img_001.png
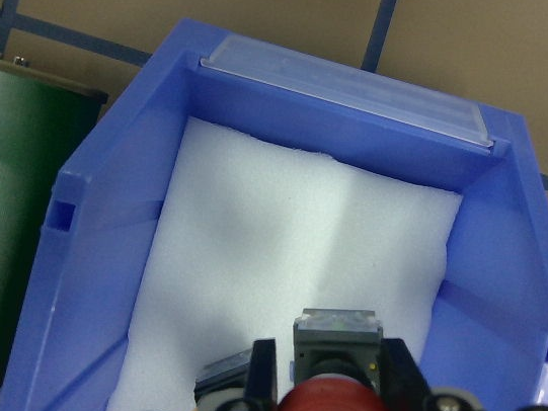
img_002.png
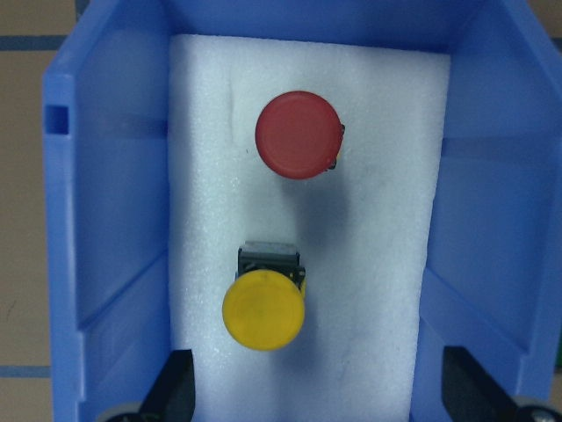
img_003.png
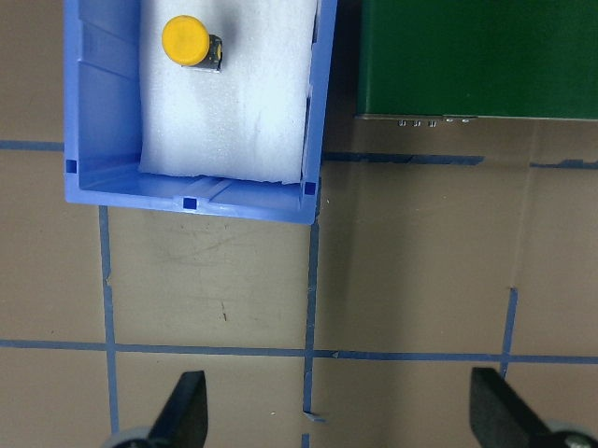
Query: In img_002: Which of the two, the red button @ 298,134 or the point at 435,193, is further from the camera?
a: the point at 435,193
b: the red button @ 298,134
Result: a
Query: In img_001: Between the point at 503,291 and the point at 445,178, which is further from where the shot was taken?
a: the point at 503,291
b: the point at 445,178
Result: b
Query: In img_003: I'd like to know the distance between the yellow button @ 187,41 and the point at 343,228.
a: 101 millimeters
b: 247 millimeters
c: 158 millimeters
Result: b
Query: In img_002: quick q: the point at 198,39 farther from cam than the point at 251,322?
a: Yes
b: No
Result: a
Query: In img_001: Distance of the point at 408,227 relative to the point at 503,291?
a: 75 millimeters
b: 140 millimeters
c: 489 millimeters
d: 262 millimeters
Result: a
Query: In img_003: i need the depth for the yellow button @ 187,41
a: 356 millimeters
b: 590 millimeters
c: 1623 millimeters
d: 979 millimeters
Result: a
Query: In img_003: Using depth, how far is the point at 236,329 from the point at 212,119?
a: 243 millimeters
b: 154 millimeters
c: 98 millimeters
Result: a
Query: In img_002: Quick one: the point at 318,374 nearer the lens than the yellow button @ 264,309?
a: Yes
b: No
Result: b
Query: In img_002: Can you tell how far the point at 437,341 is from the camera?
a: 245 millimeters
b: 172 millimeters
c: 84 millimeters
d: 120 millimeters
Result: a
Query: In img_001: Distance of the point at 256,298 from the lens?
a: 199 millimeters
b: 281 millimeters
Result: b
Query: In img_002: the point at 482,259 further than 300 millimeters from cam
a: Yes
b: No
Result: b
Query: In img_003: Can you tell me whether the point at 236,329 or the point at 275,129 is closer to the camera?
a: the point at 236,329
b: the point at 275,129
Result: b
